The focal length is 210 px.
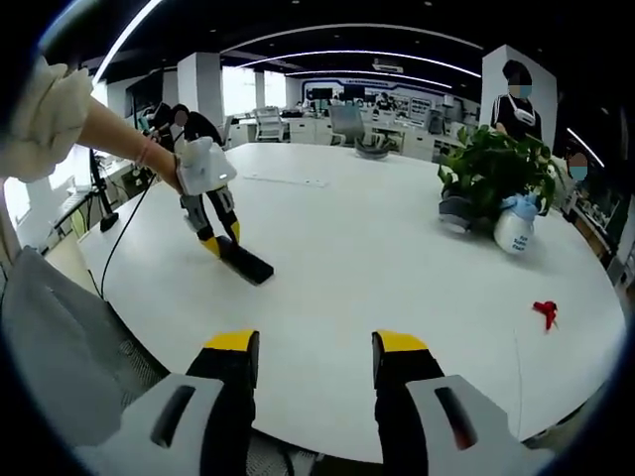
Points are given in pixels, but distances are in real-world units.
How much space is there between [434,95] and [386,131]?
3.833 meters

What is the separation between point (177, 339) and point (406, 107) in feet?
19.878

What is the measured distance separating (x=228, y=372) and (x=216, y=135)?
2.539 meters

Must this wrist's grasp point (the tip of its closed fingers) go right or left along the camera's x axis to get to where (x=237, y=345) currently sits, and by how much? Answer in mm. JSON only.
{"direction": "left", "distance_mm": 50}

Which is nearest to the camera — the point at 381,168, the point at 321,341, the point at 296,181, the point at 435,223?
the point at 321,341

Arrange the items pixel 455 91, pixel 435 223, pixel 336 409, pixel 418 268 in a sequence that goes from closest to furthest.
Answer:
pixel 336 409 → pixel 418 268 → pixel 435 223 → pixel 455 91

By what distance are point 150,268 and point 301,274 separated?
30.8 centimetres

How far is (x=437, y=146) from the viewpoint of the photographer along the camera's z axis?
6.883 ft

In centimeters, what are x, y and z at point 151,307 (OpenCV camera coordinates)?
(-26.8, 11.2, 25.1)

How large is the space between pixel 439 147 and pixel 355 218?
243.4 centimetres

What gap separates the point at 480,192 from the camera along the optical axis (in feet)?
1.234

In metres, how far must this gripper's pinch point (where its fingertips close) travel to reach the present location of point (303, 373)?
0.124

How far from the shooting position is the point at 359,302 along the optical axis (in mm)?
284

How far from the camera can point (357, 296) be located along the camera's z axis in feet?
0.962

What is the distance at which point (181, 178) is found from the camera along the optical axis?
24.4 centimetres

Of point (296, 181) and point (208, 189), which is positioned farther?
point (296, 181)

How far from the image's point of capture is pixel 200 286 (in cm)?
30.0

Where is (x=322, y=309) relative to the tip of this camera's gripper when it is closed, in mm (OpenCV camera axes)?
(-2, 41, 147)

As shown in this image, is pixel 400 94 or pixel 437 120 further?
pixel 400 94

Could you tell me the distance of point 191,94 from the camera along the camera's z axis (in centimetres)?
294.3

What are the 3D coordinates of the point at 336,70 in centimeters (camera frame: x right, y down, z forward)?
(58.8, -469.8, 445.7)

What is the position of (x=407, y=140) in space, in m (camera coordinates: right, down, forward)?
(1.108, -1.198, 2.173)

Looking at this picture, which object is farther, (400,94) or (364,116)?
(400,94)

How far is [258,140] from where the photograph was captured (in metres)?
2.855

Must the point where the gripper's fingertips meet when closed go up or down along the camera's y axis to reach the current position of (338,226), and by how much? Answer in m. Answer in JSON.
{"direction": "up", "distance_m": 0.082}

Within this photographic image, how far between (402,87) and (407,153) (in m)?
3.892

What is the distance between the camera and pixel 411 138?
84.25 inches
